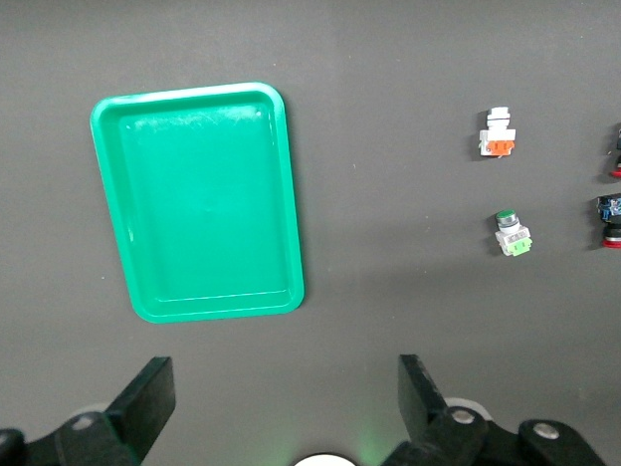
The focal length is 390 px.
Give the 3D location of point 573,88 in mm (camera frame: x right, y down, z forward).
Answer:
(360, -198, 522)

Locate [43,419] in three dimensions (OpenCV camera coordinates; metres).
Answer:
(-0.471, 0.329, 0.674)

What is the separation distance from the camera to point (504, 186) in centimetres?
55.8

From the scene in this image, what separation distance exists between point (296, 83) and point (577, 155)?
412mm

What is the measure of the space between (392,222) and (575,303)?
32.5cm

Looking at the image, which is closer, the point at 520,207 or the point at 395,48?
the point at 395,48

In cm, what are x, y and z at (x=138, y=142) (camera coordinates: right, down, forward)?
(-24.4, -12.8, 54.7)

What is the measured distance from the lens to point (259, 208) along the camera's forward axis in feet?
1.871

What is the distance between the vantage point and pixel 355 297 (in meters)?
0.605

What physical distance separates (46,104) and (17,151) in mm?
85

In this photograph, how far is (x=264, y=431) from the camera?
67.3 cm

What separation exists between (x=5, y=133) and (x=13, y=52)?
0.366 feet

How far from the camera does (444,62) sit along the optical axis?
516 mm

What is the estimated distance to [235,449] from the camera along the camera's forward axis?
685 millimetres

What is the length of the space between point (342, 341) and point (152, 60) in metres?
0.499

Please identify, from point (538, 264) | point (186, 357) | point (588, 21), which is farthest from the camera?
point (186, 357)

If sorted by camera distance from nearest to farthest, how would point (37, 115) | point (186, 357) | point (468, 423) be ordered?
point (468, 423), point (37, 115), point (186, 357)

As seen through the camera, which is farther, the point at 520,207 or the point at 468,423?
the point at 520,207

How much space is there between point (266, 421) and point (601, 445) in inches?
23.26

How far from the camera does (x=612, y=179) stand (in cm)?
55.3

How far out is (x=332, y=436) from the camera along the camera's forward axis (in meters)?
0.675

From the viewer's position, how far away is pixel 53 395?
0.661 metres

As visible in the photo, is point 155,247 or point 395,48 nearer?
point 395,48
